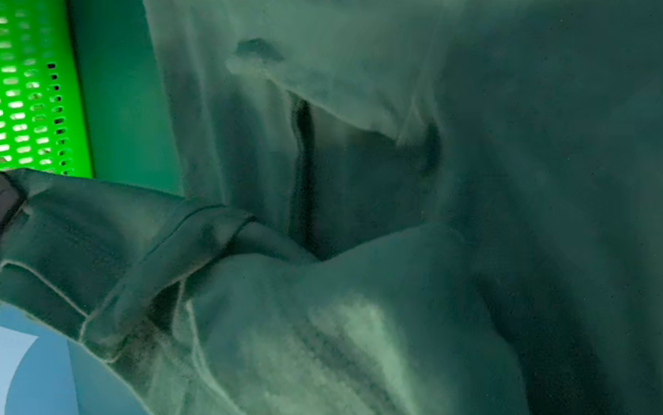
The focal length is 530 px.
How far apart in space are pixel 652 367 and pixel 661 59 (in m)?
0.075

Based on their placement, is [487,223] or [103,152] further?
[103,152]

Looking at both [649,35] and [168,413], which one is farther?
[168,413]

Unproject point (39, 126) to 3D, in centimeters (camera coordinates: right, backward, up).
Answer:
(-19.2, -40.8, 5.3)

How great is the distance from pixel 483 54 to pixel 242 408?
0.110 m

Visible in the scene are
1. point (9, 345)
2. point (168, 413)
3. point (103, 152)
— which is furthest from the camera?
point (9, 345)

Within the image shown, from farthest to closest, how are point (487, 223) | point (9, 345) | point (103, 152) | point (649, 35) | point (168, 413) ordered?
point (9, 345) → point (103, 152) → point (168, 413) → point (487, 223) → point (649, 35)

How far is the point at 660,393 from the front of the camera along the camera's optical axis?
0.128m

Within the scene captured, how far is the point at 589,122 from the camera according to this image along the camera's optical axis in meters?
0.122

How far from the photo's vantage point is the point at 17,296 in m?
0.211

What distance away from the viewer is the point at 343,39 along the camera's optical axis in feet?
0.558

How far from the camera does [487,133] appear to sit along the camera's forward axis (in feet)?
0.465

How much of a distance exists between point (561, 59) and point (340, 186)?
10.0cm

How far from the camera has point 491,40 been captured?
133mm

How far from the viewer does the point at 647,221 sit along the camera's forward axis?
0.392 ft

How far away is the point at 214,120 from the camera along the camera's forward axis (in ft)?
0.801

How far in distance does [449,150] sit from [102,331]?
12.1cm

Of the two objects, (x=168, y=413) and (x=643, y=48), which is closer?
(x=643, y=48)

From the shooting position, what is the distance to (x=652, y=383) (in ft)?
0.422

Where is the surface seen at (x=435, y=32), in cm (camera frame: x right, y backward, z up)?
(3.0, -14.5, 4.6)

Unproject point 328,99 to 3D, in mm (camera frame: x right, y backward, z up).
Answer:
(1, -180, 34)
